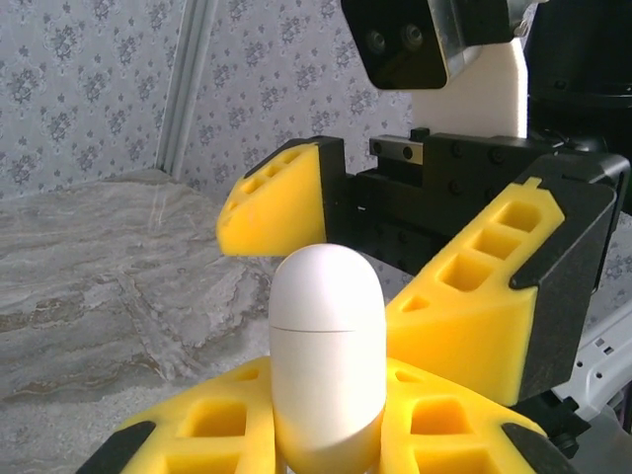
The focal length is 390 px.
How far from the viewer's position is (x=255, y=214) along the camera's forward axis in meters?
0.167

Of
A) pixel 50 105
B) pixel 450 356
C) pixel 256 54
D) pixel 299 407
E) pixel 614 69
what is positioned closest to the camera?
pixel 299 407

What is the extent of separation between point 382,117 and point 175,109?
422 millimetres

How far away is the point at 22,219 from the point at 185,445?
63.6cm

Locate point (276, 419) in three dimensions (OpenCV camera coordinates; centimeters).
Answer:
(-0.6, 3.0, 6.3)

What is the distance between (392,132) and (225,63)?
0.339 meters

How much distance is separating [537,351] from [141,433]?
0.086 metres

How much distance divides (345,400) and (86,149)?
0.775 m

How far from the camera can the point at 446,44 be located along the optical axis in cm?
12.4

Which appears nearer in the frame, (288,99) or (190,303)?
(190,303)

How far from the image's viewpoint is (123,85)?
0.692m

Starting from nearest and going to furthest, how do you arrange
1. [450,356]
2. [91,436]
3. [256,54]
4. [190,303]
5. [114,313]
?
[450,356] → [91,436] → [114,313] → [190,303] → [256,54]

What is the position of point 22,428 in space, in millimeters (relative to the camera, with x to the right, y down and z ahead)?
(-252, 165, 332)

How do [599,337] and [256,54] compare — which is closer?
[599,337]

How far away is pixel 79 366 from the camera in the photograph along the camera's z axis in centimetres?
39.7

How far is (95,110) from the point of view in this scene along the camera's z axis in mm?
666

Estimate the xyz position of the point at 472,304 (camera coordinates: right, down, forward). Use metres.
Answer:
(0.034, 0.014, 0.083)

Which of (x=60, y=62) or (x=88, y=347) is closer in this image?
(x=88, y=347)

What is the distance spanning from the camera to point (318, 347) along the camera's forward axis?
0.198 feet

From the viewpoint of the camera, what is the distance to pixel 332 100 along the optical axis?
0.678m

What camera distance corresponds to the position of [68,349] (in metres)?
0.409

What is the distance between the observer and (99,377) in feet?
1.296

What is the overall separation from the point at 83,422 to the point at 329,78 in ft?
1.946
